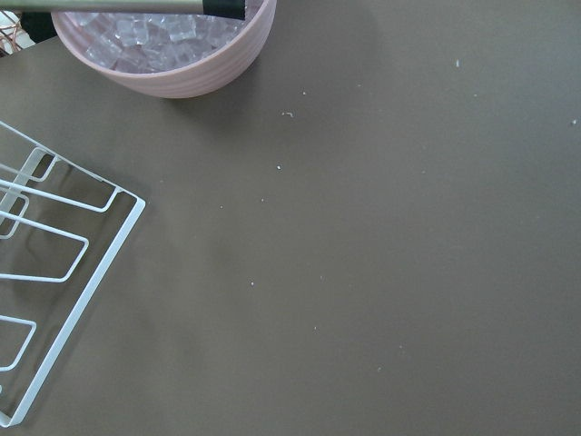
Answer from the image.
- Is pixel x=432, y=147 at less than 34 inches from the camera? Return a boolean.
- true
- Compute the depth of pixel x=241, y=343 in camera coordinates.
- 14.1 inches
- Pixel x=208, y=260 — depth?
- 14.9 inches
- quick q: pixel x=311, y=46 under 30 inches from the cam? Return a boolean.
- true
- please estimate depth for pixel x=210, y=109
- 16.4 inches
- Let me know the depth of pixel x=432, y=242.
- 14.1 inches
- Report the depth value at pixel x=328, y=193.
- 15.0 inches
